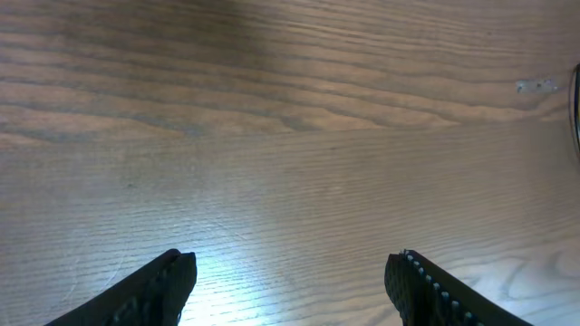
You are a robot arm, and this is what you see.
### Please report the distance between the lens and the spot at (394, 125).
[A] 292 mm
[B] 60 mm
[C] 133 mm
[A] 292 mm

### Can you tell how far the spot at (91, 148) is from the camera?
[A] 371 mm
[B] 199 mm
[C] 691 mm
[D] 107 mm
[B] 199 mm

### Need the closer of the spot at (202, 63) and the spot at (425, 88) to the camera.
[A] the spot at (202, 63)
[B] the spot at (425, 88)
[A] the spot at (202, 63)

